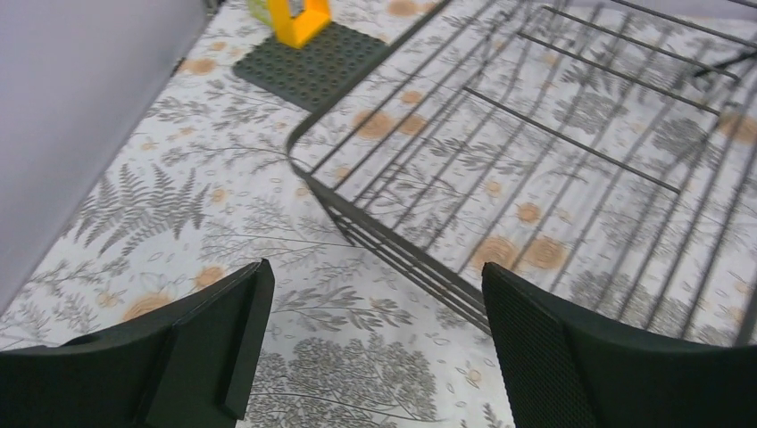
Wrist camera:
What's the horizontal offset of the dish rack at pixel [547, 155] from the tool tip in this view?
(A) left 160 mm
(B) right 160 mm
B
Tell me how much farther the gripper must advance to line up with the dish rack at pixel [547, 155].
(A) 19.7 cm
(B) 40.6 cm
A
